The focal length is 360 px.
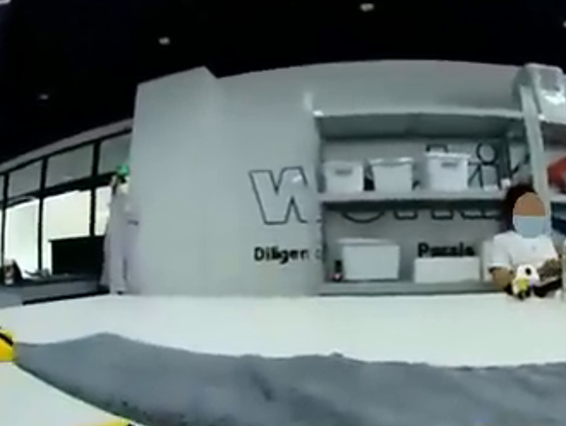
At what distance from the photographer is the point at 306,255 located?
2.82m

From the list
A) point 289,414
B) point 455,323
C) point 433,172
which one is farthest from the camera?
point 433,172

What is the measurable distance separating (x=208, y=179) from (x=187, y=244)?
56.9cm

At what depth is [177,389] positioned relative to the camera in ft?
0.85

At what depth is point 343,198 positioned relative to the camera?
2275 mm

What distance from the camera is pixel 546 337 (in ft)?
1.28

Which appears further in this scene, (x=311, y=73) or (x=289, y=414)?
(x=311, y=73)

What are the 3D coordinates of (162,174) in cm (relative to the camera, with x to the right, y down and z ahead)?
(-103.2, -35.2, 299.4)

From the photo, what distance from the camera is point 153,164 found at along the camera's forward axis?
3.02 meters

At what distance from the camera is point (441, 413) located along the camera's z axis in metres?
0.18

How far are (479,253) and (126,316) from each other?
227.8 cm

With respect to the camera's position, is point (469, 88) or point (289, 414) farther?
point (469, 88)

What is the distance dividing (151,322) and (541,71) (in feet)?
9.24

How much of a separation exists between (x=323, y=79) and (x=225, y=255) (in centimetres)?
171.1

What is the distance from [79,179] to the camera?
3963 millimetres

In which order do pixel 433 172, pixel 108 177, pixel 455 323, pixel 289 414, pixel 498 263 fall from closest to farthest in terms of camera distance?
pixel 289 414 → pixel 455 323 → pixel 498 263 → pixel 433 172 → pixel 108 177

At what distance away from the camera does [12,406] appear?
0.21m

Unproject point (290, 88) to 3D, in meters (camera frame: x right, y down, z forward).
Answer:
(0.061, -1.092, 3.045)

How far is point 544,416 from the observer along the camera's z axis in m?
0.15

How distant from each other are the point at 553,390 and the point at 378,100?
295.9 cm

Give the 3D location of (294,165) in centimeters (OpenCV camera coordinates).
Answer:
(9.0, -38.5, 293.9)

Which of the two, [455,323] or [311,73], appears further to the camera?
[311,73]

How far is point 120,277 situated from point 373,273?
75.82 inches
